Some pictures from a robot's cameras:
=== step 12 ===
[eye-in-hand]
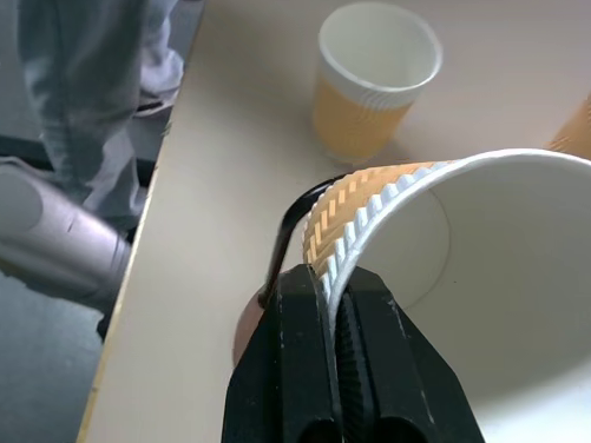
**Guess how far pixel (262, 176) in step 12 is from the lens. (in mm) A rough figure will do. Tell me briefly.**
It's 310 millimetres away.

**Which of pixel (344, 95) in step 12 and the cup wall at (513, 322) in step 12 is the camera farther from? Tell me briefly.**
Pixel (344, 95) in step 12 is further.

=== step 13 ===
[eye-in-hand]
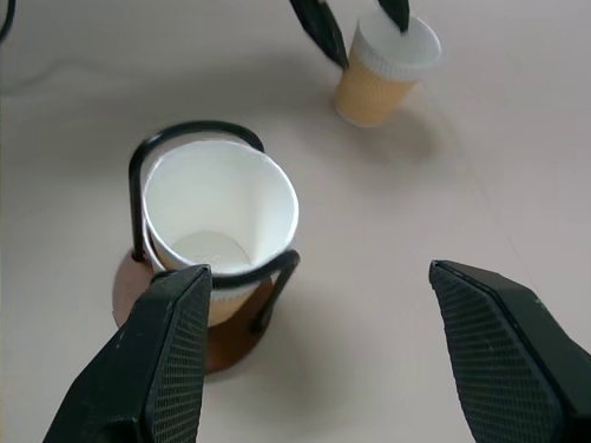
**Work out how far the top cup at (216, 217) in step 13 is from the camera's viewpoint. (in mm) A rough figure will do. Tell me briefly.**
Its depth is about 261 millimetres.

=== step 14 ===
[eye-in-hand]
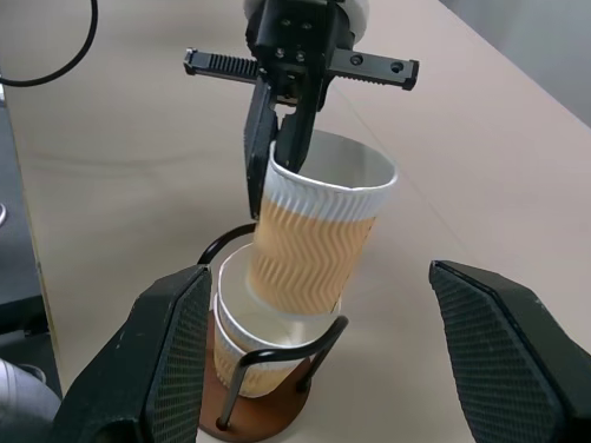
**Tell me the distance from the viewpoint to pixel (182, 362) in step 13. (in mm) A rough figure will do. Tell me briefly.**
76 millimetres.

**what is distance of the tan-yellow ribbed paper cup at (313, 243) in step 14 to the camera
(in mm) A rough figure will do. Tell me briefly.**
I'd estimate 216 millimetres.

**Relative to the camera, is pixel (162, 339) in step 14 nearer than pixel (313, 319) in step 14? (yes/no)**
yes

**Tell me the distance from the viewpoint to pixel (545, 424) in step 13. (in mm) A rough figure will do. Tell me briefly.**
It's roughly 64 millimetres from the lens.

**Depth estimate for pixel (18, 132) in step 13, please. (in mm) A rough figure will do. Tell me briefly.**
I'd estimate 322 millimetres.

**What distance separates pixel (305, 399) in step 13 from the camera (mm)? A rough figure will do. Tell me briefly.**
It's about 285 millimetres away.

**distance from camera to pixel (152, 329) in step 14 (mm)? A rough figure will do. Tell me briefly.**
Looks like 73 millimetres.

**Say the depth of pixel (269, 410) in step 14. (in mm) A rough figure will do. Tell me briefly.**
Around 309 millimetres.

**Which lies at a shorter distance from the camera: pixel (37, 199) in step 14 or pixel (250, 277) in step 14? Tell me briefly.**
Pixel (250, 277) in step 14 is nearer the lens.

